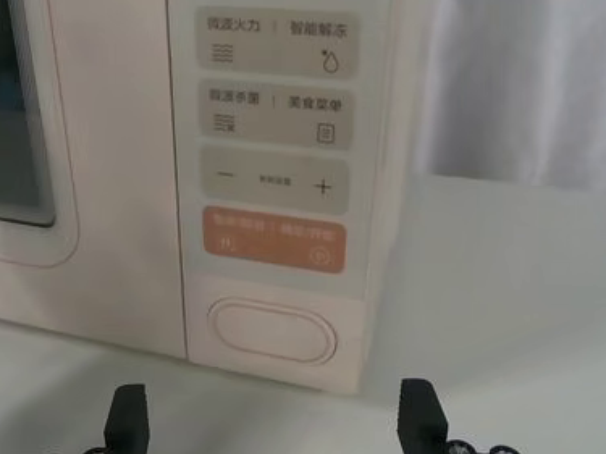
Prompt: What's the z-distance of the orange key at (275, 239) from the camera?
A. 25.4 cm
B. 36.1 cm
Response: A

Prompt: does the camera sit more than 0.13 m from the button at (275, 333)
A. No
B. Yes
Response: B

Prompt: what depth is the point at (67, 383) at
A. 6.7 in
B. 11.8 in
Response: B

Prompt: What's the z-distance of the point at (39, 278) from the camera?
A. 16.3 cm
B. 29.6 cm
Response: B

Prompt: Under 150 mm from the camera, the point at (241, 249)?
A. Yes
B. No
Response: B

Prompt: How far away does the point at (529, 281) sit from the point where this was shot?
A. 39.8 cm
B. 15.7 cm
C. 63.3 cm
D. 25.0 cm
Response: A

